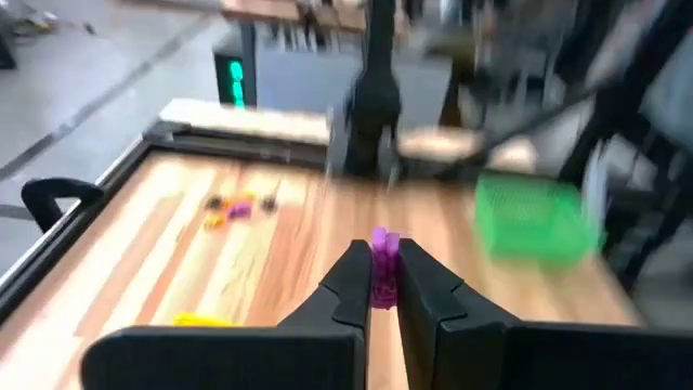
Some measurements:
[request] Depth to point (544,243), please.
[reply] 47.6cm
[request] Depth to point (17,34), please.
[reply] 293.7cm
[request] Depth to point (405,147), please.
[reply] 68.6cm
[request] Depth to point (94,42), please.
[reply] 303.3cm
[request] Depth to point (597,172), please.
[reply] 55.4cm
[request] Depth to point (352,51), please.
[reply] 145.3cm
